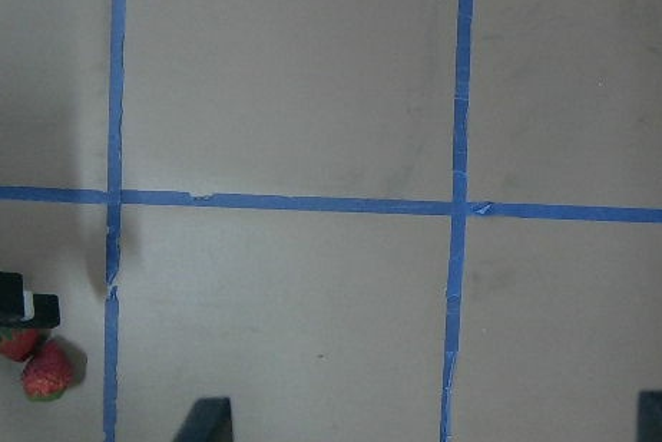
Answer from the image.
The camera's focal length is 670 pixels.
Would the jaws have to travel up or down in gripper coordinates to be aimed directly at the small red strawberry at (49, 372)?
Down.
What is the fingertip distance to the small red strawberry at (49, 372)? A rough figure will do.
398 mm.
